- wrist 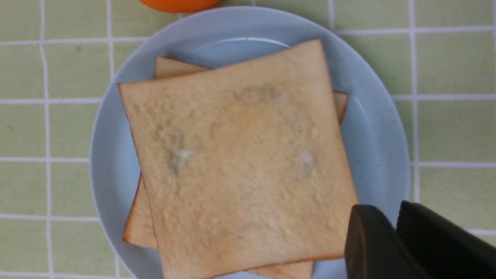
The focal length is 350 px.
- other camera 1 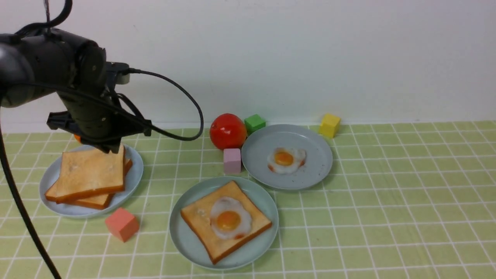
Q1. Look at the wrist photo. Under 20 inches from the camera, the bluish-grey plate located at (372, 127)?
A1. Yes.

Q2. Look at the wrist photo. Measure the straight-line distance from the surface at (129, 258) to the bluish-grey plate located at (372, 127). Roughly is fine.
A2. Approx. 7 inches.

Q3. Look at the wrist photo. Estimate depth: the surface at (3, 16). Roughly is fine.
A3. Approx. 10 inches.

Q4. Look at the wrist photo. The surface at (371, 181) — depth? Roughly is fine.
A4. Approx. 9 inches.

